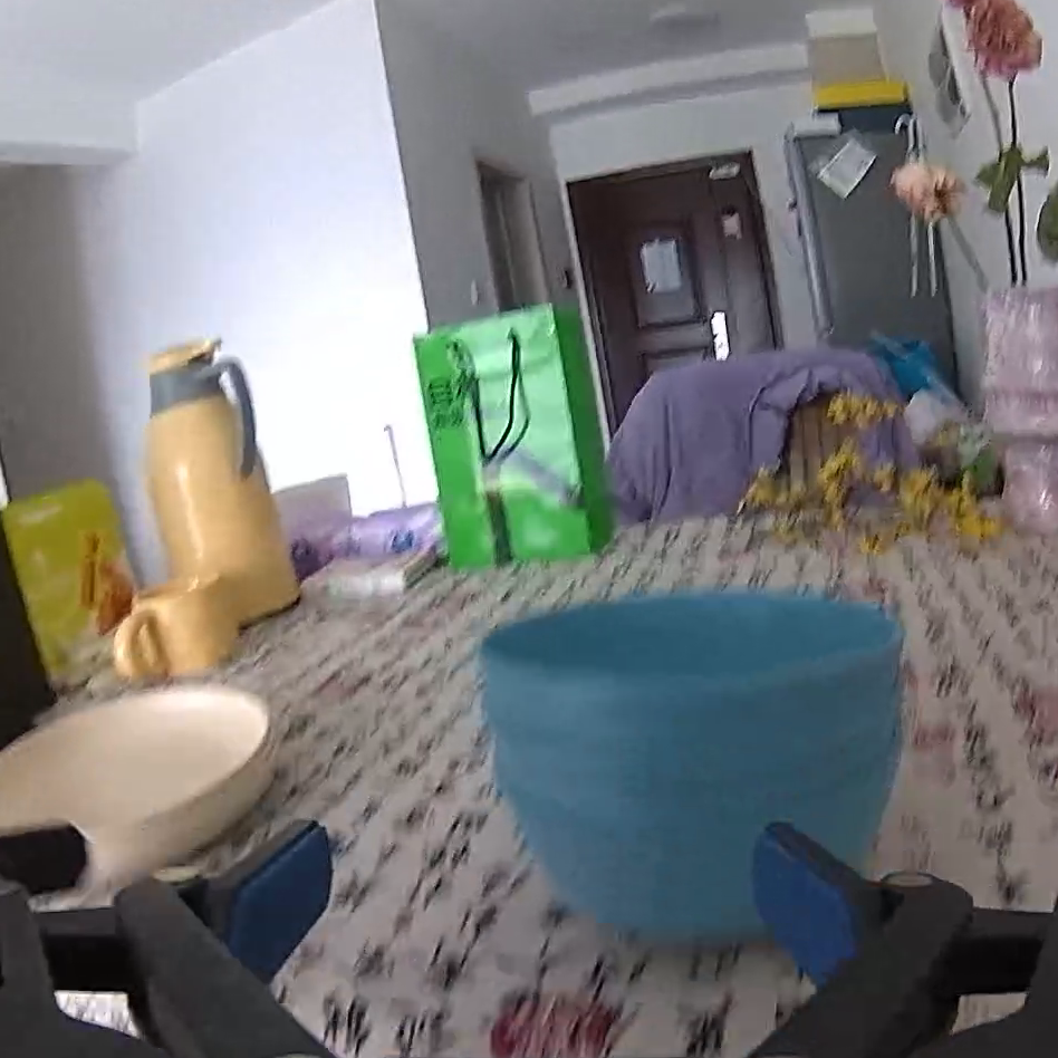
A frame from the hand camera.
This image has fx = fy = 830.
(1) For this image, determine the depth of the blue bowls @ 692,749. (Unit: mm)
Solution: 220 millimeters.
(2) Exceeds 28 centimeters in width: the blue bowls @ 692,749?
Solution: No.
